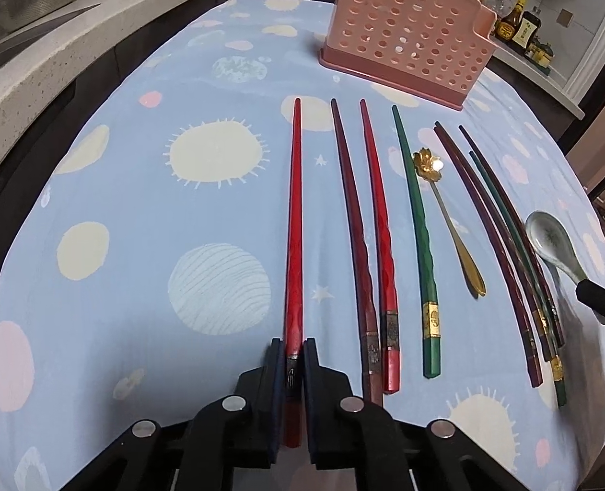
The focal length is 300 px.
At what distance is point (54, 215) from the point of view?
0.430 ft

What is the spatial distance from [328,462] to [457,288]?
5.24 inches

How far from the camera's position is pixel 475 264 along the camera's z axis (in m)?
0.17

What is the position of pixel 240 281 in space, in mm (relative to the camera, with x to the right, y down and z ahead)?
(-29, 17, 136)

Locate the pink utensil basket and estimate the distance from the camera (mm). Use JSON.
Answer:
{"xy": [408, 36], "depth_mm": 235}

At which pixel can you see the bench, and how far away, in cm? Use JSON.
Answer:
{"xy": [125, 189], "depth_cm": 15.1}

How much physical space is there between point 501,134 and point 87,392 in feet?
1.53

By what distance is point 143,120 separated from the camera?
0.18 metres

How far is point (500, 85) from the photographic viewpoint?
0.46 metres

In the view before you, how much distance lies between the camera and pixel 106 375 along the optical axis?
99 millimetres

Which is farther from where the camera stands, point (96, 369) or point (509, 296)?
point (509, 296)

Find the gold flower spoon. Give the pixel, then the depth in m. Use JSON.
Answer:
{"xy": [451, 228], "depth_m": 0.184}

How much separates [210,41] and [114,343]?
13.01 inches

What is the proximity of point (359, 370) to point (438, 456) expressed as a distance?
0.07m

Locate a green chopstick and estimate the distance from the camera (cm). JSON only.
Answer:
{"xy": [425, 259], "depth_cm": 16.0}

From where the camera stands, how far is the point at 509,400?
12.5 cm

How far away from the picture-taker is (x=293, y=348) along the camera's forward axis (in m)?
0.12

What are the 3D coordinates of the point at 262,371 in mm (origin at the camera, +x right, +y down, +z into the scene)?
(-14, 44, 95)

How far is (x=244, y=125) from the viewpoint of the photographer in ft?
0.65

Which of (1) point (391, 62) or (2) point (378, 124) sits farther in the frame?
(1) point (391, 62)

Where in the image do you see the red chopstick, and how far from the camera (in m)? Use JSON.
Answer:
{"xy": [294, 228], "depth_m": 0.157}

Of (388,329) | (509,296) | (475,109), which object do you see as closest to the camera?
(388,329)
